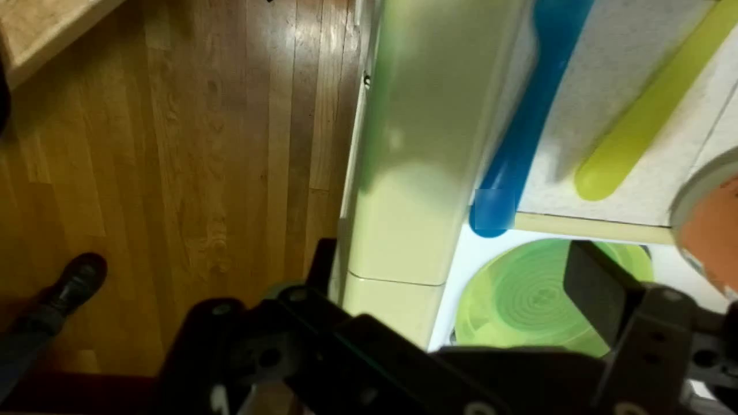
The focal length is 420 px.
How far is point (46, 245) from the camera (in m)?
1.267
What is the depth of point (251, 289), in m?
1.387
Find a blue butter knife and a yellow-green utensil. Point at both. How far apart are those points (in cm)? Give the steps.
Blue butter knife: at (530, 116), depth ≈ 19.2 cm
Yellow-green utensil: at (646, 128), depth ≈ 19.8 cm
Offset across the image ≈ 5.7 cm
Depth offset = 19.8 - 19.2 = 0.6 cm
Total distance = sqrt(offset across the image^2 + depth offset^2) = sqrt(5.7^2 + 0.6^2) = 5.7 cm
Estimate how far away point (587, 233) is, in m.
0.232
